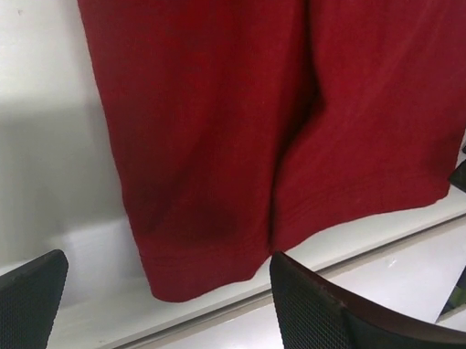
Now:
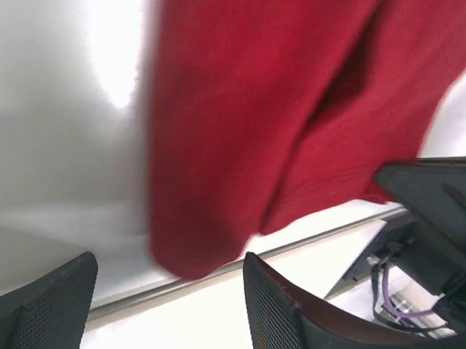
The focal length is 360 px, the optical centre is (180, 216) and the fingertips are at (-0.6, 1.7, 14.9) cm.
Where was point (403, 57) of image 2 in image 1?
[363, 70]
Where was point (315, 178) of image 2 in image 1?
[319, 193]
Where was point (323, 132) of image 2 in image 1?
[304, 151]
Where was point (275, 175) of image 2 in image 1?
[266, 194]
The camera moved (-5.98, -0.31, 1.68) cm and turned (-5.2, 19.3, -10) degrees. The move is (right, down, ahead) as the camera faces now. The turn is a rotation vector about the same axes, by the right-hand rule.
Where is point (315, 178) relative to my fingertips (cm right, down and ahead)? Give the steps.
In image 1: (319, 193)
Lens distortion: small
Corrected for the turn = (319, 193) rotated by (5.2, -19.3, 10) degrees = (197, 175)
Disparity in x = 197 - 315 = -118 px
Pixels from centre = 197 - 180 = 17 px
Depth = (focal length × move right - pixels from centre × move ahead) / disparity = (360 × (-5.98) - 17 × 1.68) / (-118) = (-2152.8 - 28.56) / (-118) = -2181.36 / (-118) = 18.5 cm
Right of the camera = (x - centre x) × depth / focal length = (315 - 180) × 18.5 / 360 = 6.9 cm
Down from the camera = (y - centre y) × depth / focal length = (178 - 216) × 18.5 / 360 = -2.0 cm
From the fingertips = (right, down, depth) - fingertips = (6.9, -2.0, 18.5) - (-0.6, 1.7, 14.9) = (7.5, -3.7, 3.6) cm
Would closing now pinch that exact spot? no
